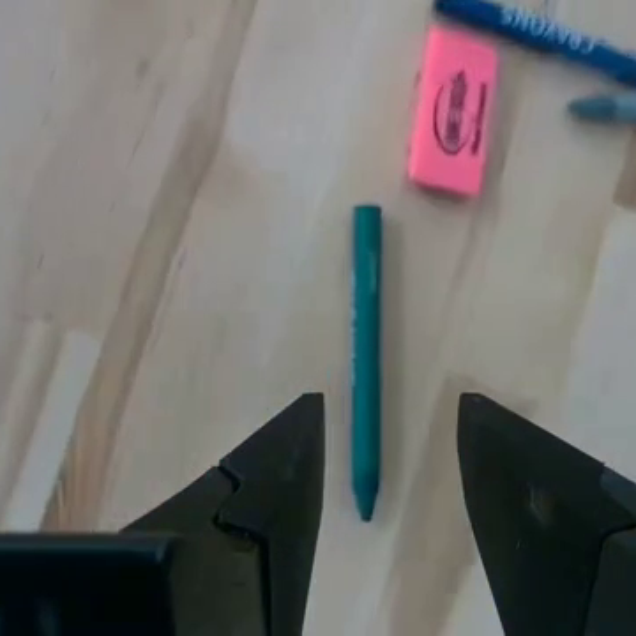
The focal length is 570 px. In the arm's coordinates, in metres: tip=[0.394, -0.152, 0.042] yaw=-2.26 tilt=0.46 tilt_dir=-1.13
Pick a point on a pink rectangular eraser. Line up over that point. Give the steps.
Pink rectangular eraser: at (453, 129)
Where the gripper would land: (346, 404)
Gap right in the image: about 0.033 m
Gap up in the image: about 0.081 m
Image right, in the arm's axes = (cos(yaw), sin(yaw)) = (cos(-2.26), sin(-2.26)) = (-0.636, -0.772)
Image up, in the arm's axes = (-sin(yaw), cos(yaw)) = (0.772, -0.636)
Move = gap right * image right + gap up * image up = 0.033 * (-0.636, -0.772) + 0.081 * (0.772, -0.636) = (0.042, -0.077) m
New position = tip + move = (0.394, -0.152) + (0.042, -0.077) = (0.436, -0.229) m
Distance to move = sqrt(0.042^2 + (-0.077)^2) = 0.088 m
Already lined up (within 0.02 m)? 0.088 >= 0.02, so no
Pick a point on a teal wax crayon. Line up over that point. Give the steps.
Teal wax crayon: at (366, 359)
Where the gripper would land: (346, 404)
Gap right in the image: about 0.005 m
Gap up in the image: about 0.012 m
Image right, in the arm's axes = (cos(yaw), sin(yaw)) = (cos(-2.26), sin(-2.26)) = (-0.636, -0.772)
Image up, in the arm's axes = (-sin(yaw), cos(yaw)) = (0.772, -0.636)
Move = gap right * image right + gap up * image up = 0.005 * (-0.636, -0.772) + 0.012 * (0.772, -0.636) = (0.006, -0.011) m
New position = tip + move = (0.394, -0.152) + (0.006, -0.011) = (0.400, -0.163) m
Distance to move = sqrt(0.006^2 + (-0.011)^2) = 0.013 m
Already lined up (within 0.02 m)? 0.013 < 0.02, so yes
